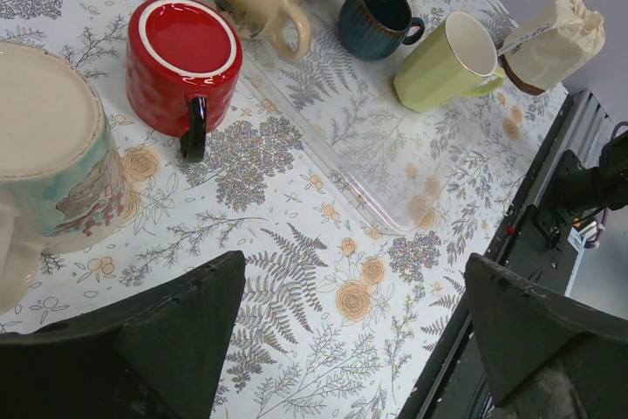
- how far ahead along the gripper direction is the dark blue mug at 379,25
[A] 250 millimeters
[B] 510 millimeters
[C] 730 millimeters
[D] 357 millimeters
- [D] 357 millimeters
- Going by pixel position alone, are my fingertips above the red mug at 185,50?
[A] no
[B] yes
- [A] no
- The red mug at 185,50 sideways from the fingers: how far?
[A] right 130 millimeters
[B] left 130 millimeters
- [B] left 130 millimeters
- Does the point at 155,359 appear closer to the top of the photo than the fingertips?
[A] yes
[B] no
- [B] no
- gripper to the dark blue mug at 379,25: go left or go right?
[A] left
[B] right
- [B] right
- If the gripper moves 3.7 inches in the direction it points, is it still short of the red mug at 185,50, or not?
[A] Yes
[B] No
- [A] Yes
